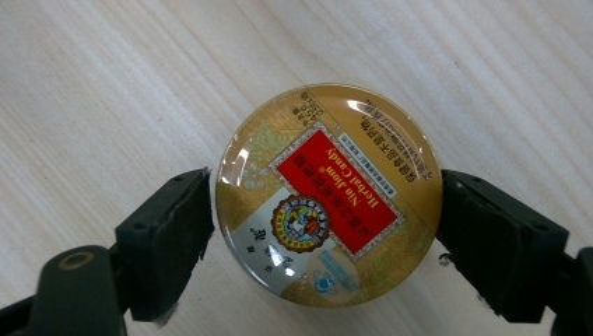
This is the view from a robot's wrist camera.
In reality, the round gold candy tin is 58 mm wide.
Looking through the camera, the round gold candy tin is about 88 mm away.
